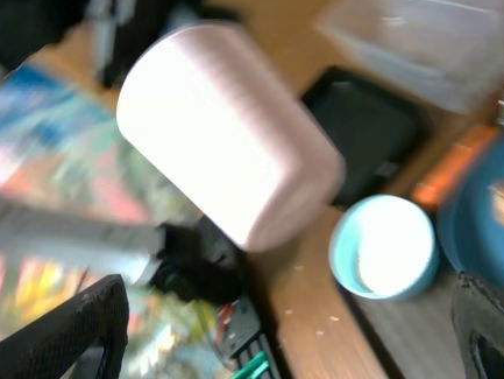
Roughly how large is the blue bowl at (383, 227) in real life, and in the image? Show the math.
Real size ≈ 11.6 cm
Opposite edges: (384, 195), (384, 297)
Size in pixels = 297 − 195 = 102 px
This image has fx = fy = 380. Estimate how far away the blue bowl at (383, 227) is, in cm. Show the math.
Distance from the camera = focal length × real size ÷ size in pixels = 380 × 11.6 ÷ 102 = 43.2 cm
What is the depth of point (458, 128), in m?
0.498
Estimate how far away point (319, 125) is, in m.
0.683
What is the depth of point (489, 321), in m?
0.079
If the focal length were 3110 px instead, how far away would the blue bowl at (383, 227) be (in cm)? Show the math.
Distance from the camera = focal length × real size ÷ size in pixels = 3110 × 11.6 ÷ 102 = 353.7 cm
